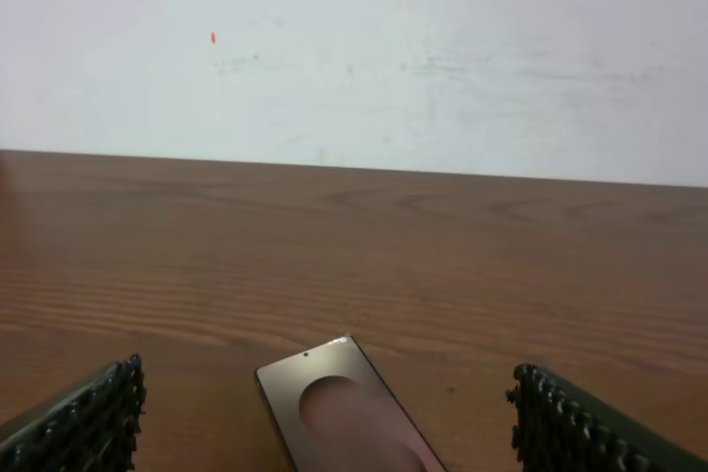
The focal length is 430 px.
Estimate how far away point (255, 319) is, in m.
0.344
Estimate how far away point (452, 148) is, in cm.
57.9
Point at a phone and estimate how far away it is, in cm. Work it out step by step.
Position in the image: (345, 428)
Edges: (284, 447), (397, 401)
Size in pixels = sqrt((397 - 284)^2 + (447 - 401)^2) = 122 px
Actual size ≈ 7.5 cm
Depth = focal length * actual size / size in pixels = 430 * 7.5 / 122 = 26.4 cm
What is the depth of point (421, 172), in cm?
59.9
